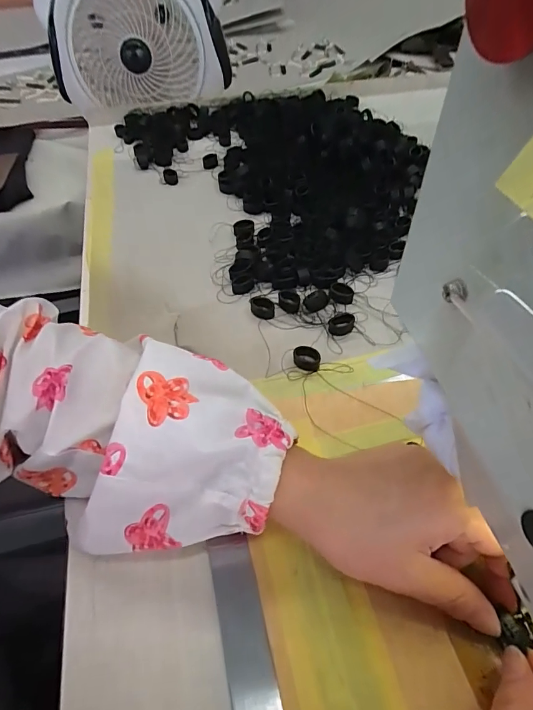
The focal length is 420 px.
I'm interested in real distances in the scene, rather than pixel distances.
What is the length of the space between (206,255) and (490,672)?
1.129 feet

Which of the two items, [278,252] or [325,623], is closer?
[325,623]

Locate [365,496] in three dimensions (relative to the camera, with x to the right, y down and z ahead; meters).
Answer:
(0.046, 0.066, 0.194)

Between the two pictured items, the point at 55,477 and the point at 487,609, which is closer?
the point at 487,609

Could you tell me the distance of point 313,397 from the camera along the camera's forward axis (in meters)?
0.29

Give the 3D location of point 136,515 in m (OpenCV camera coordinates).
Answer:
(-0.065, 0.081, 0.210)

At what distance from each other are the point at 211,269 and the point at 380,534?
0.851 feet

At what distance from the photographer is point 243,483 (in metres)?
0.20

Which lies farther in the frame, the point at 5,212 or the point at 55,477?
the point at 5,212

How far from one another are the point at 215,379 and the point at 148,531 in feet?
0.27

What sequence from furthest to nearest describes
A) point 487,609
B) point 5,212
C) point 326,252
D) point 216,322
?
point 5,212
point 326,252
point 216,322
point 487,609

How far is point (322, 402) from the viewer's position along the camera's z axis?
290 millimetres

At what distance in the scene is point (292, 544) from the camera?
0.23 metres

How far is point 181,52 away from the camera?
60.3 centimetres

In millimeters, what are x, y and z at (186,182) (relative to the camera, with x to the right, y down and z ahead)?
(-92, -197, 478)

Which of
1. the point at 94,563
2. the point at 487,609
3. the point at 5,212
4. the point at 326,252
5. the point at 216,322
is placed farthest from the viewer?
the point at 5,212

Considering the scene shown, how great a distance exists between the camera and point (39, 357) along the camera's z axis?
0.23 metres

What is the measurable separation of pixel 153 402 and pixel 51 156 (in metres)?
0.69

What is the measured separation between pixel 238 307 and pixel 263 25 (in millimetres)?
1164

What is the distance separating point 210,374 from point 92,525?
0.316 ft

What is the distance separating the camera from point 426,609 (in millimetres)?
209

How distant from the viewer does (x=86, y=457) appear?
0.743ft

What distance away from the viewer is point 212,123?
564mm
